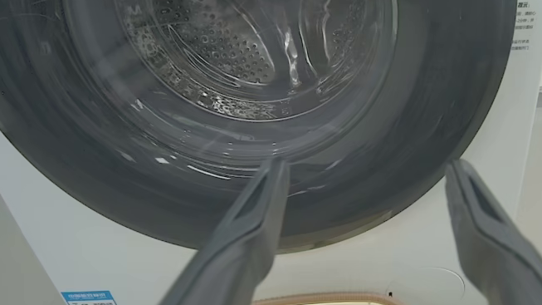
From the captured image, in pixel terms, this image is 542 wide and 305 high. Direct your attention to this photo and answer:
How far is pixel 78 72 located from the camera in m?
0.421

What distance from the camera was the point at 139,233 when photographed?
52.0 cm

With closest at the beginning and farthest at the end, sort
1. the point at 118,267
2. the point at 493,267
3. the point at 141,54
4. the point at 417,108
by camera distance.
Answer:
1. the point at 493,267
2. the point at 417,108
3. the point at 141,54
4. the point at 118,267

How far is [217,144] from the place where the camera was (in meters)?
0.467

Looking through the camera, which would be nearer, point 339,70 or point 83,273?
point 339,70

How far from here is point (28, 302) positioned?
788mm

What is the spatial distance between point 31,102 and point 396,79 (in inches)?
13.06

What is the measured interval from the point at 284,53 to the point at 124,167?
0.639 ft

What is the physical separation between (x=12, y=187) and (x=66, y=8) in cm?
21.7

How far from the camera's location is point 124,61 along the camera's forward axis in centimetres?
43.6

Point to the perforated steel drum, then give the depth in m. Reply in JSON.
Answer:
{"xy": [208, 28], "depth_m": 0.445}

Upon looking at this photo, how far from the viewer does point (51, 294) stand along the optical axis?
0.790 metres

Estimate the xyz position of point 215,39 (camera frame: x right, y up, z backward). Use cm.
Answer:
(-5.9, 12.1, -45.1)

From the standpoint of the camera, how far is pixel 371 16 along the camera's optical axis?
1.184 feet

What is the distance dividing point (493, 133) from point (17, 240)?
92.2 cm

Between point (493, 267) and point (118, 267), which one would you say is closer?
point (493, 267)

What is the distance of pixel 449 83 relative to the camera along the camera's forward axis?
335 millimetres

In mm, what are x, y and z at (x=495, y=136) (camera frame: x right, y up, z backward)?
(233, 14, -394)
